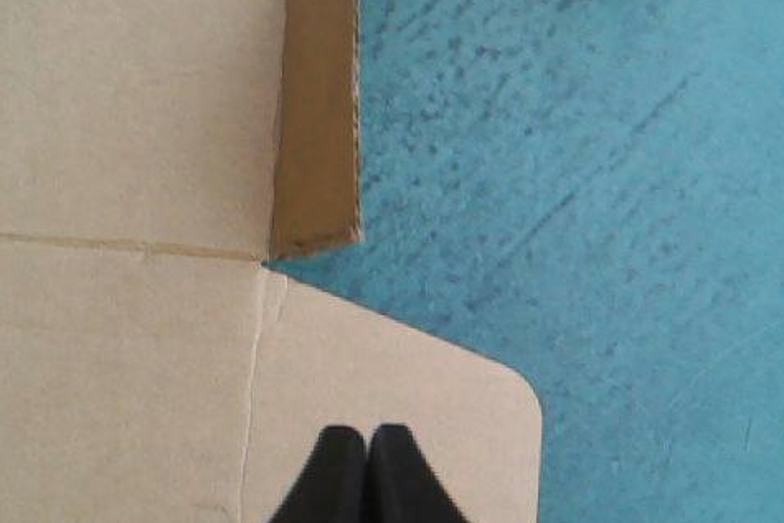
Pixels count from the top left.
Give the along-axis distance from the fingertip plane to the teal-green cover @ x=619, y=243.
0.161 metres

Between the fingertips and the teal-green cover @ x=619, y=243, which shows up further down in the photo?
the fingertips

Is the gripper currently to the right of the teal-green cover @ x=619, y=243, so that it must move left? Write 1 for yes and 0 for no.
0

